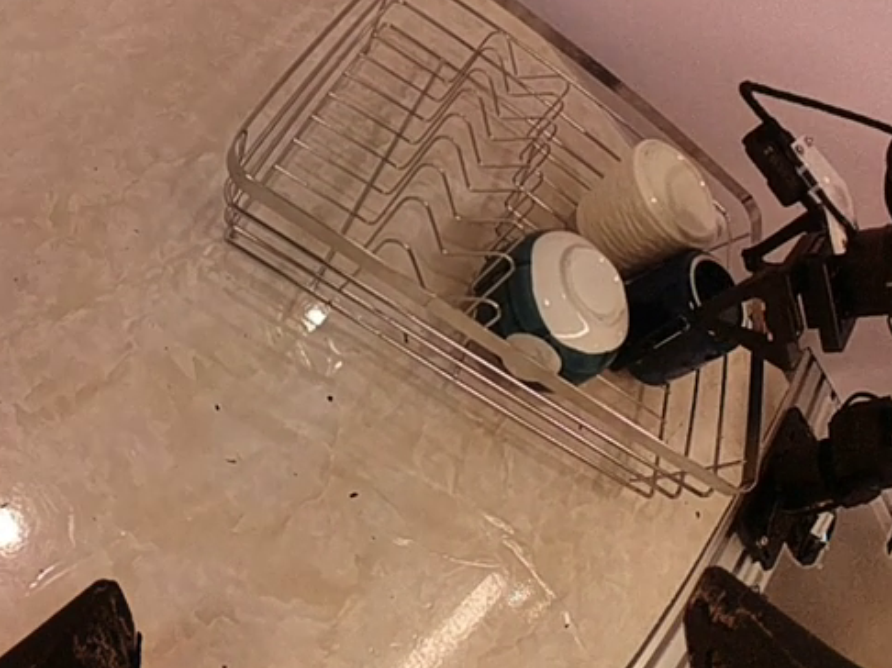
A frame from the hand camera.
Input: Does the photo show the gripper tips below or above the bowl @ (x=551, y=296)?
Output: The gripper tips appear below the bowl @ (x=551, y=296) in the photo.
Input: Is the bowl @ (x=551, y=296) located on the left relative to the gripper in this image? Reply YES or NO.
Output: NO
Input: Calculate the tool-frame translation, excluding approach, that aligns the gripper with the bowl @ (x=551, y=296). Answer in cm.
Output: Shift 9.6 cm right and 9.1 cm down.
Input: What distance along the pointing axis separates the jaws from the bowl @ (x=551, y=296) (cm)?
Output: That'd be 30.1 cm.
